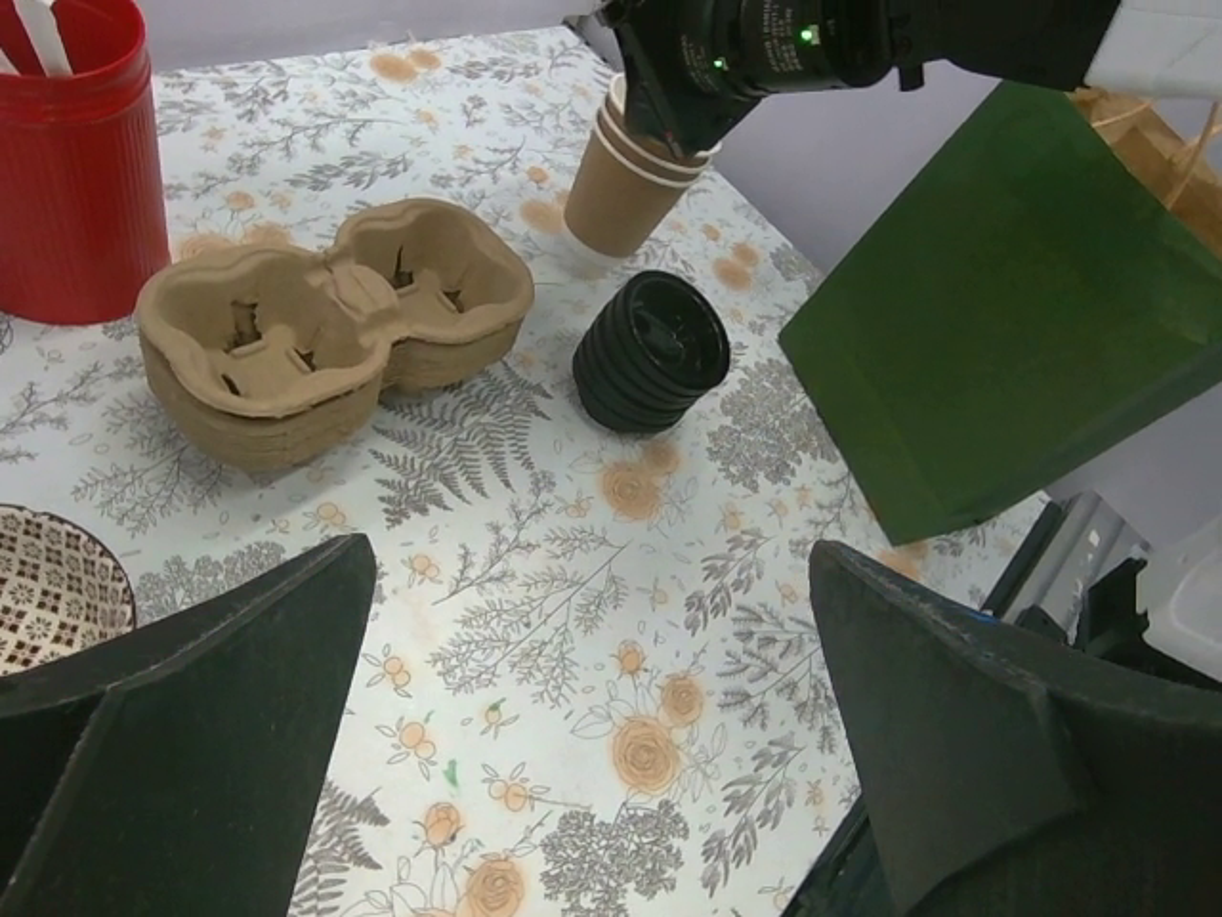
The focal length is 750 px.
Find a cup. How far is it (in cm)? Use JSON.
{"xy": [652, 354], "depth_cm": 46.5}
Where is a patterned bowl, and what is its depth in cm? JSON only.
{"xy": [65, 591], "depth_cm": 32.6}
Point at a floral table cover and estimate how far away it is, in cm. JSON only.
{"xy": [592, 726], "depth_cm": 41.1}
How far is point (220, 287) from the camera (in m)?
0.379
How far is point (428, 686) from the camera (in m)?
0.390
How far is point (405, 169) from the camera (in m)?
0.598
